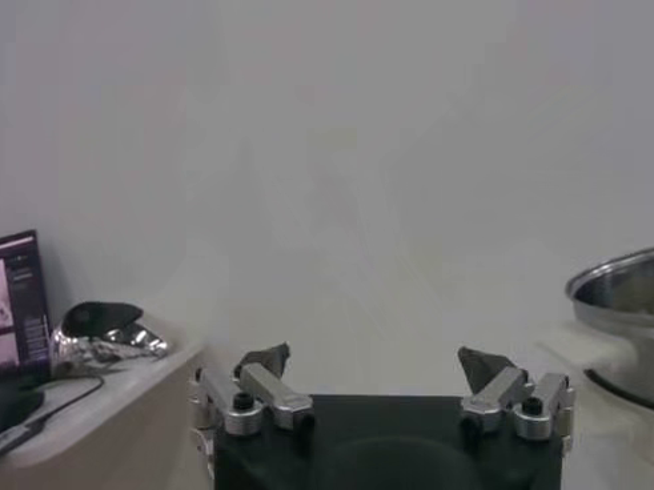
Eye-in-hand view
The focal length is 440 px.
The distance between the camera and the spot at pixel (502, 136) comes out to 67.7 cm.
The image puts the spot at pixel (464, 125) at a depth of 68.8 cm.
Of the two, the spot at pixel (169, 133) and the spot at pixel (624, 109), the farther is the spot at pixel (169, 133).
The z-distance from the camera to the spot at pixel (369, 376) is 73.7 cm.
The spot at pixel (217, 69) has a depth from the camera of 75.6 cm.
The distance of the spot at pixel (169, 133) from the spot at pixel (502, 136) is about 55.5 cm.
From the lens, the spot at pixel (171, 164) is about 77.6 cm away.
